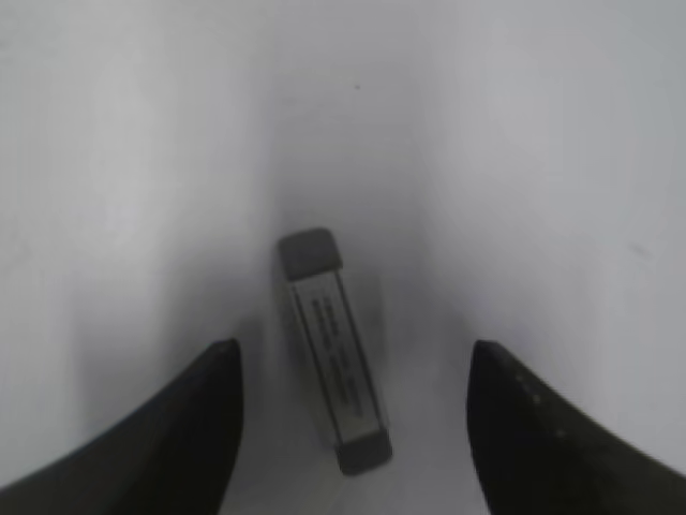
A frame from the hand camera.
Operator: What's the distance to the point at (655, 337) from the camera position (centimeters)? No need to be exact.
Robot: around 16 centimeters
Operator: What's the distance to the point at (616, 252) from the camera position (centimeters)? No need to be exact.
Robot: around 16 centimeters
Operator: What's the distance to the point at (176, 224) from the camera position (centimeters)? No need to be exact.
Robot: around 13 centimeters
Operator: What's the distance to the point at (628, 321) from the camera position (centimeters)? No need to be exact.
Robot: around 16 centimeters
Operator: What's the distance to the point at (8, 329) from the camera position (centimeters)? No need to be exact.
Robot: around 13 centimeters
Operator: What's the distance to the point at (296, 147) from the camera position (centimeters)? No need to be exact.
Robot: around 14 centimeters
